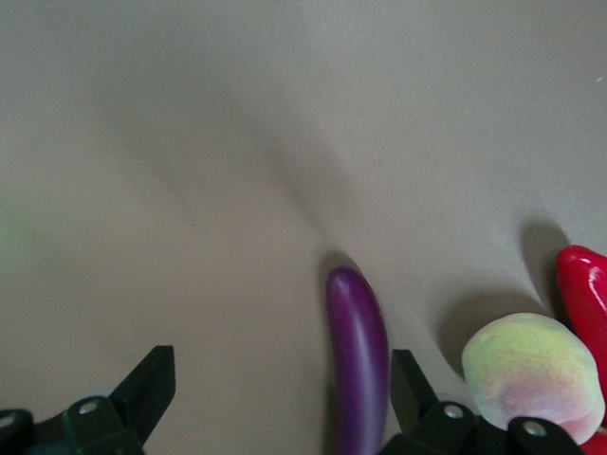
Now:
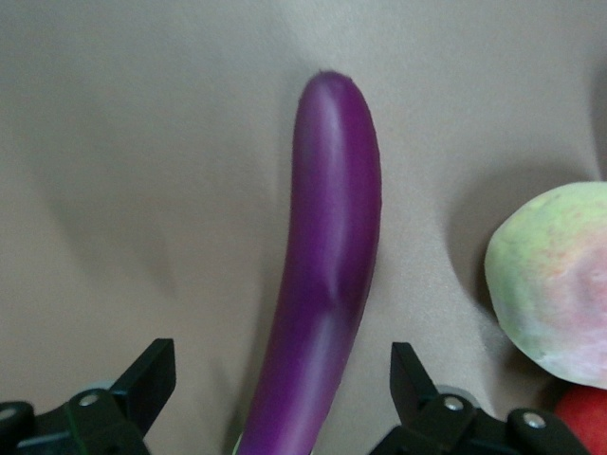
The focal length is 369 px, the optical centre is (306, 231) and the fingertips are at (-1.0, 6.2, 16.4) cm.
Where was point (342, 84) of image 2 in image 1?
[349, 274]
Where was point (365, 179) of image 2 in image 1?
[375, 336]
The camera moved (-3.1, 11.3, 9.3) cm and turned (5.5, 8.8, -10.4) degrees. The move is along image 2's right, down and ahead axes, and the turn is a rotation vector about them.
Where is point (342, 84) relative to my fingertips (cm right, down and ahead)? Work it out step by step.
Match in image 1: (349, 274)
Lens distortion: small
Corrected for the turn = (349, 274) rotated by (-5.5, -8.8, 10.4) degrees = (281, 312)
Shift in y = 312 − 84 = 228 px
Pixels from centre = 312 − 231 = 81 px
Depth = (focal length × move down − pixels from centre × move ahead) / shift = (369 × 11.3 − 81 × 9.3) / 228 = (4169.7 − 753.3) / 228 = 3416.4 / 228 = 15.0 cm
Right of the camera = (x − centre x) × depth / focal length = (342 − 306) × 15.0 / 369 = 1.5 cm
Down from the camera = (y − centre y) × depth / focal length = (84 − 231) × 15.0 / 369 = -6.0 cm
From the fingertips = (right, down, depth) − fingertips = (1.5, -6.0, 15.0) − (-1.0, 6.2, 16.4) = (2.5, -12.2, -1.4) cm
Between the fingers? no
